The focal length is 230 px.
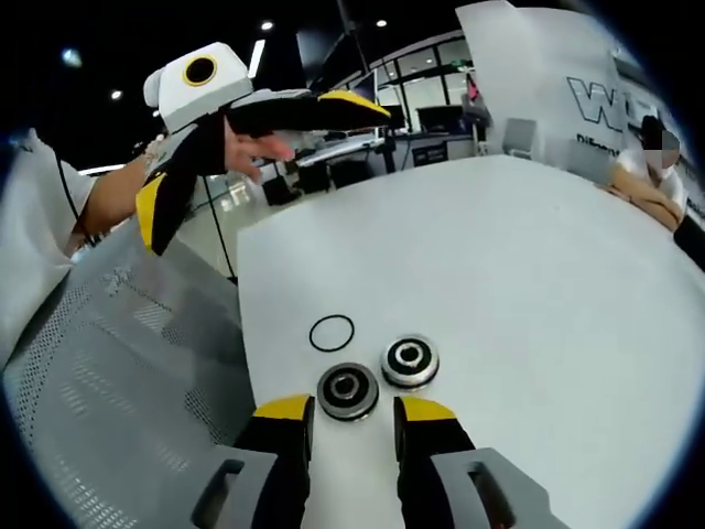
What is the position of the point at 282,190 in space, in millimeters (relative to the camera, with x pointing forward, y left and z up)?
(3459, 1177, 1472)

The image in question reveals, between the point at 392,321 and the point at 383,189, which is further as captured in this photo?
the point at 383,189

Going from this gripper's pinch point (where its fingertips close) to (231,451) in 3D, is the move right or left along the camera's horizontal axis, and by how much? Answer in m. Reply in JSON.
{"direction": "left", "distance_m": 0.043}

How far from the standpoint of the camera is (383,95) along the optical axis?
316.6 centimetres

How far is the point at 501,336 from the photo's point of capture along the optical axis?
16.5cm

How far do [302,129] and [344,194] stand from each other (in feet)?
1.471

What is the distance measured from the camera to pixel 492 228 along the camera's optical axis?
305 mm

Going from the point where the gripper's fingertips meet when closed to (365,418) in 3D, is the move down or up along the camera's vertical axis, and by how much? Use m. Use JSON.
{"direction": "down", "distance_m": 0.032}

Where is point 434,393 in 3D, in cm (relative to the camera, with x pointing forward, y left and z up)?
(14.4, -5.6, -8.0)

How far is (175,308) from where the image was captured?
19.0cm

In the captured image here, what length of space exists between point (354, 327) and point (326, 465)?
12.3 cm

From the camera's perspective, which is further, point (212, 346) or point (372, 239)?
point (372, 239)

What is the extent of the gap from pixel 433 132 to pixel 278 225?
232.7cm

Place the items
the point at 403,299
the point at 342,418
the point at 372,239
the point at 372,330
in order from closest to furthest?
the point at 342,418 < the point at 372,330 < the point at 403,299 < the point at 372,239

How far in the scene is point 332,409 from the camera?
13.3cm

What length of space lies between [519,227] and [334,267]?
0.293 meters

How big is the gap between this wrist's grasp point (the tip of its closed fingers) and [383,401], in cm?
3.6

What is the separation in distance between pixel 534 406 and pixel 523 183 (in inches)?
23.73

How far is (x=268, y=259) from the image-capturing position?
36.0 cm

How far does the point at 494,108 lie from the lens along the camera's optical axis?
1.498m

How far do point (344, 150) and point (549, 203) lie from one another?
0.555 metres

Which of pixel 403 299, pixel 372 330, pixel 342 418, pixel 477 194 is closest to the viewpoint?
pixel 342 418

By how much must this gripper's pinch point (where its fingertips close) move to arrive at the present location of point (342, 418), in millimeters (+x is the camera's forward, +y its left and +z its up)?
(6, 12, -26)

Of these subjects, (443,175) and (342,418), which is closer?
(342,418)

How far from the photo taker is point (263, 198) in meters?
3.519

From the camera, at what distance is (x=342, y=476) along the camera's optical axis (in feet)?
0.354

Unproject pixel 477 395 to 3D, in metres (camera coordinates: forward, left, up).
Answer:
(0.134, -0.086, -0.080)
